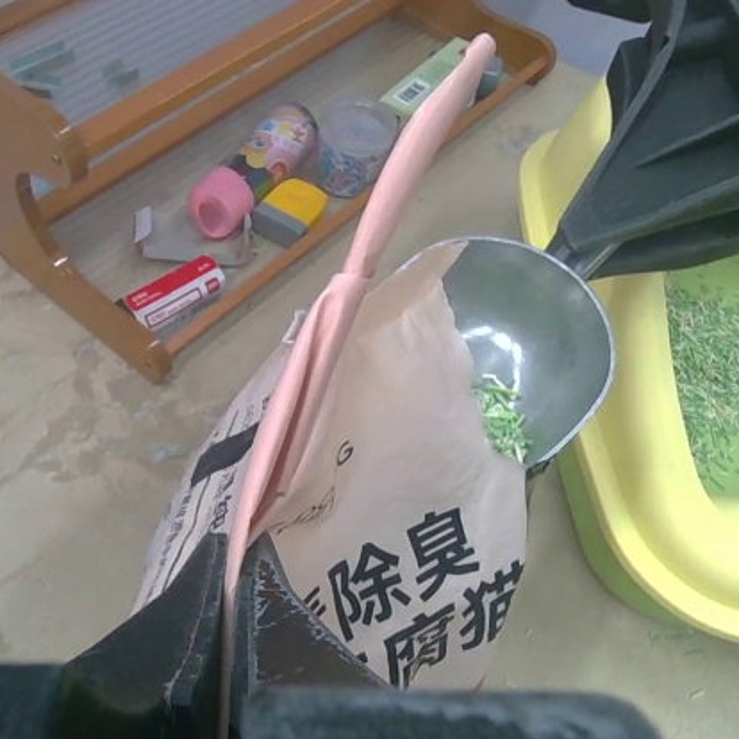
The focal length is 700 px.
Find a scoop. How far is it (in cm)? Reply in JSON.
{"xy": [531, 320], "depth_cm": 24.1}
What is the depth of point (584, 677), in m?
0.37
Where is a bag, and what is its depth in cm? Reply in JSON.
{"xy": [352, 454], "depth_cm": 17.6}
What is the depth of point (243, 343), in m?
0.48
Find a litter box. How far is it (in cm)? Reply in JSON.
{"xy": [725, 552], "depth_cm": 30.0}
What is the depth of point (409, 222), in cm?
55.1
